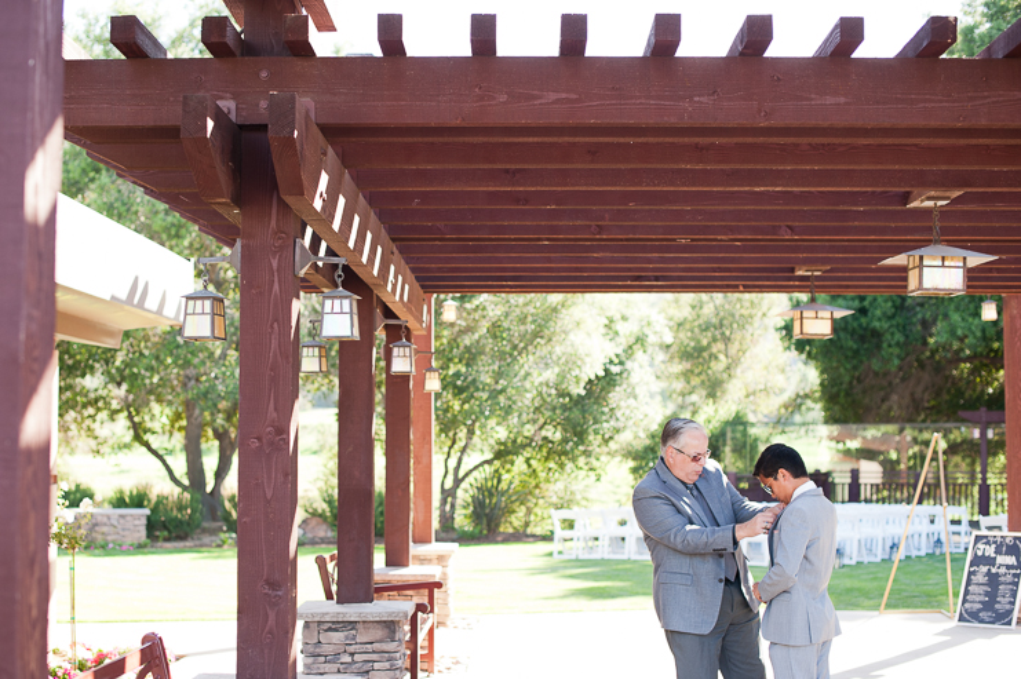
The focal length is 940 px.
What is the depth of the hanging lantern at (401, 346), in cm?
718.4
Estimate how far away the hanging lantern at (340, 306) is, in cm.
396.1
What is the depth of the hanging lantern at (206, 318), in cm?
394.5
